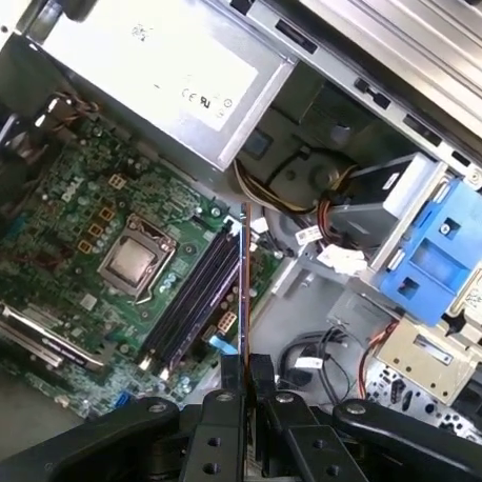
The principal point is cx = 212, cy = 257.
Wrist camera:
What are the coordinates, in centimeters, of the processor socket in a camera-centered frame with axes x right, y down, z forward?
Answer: (-6.5, -0.7, 38.8)
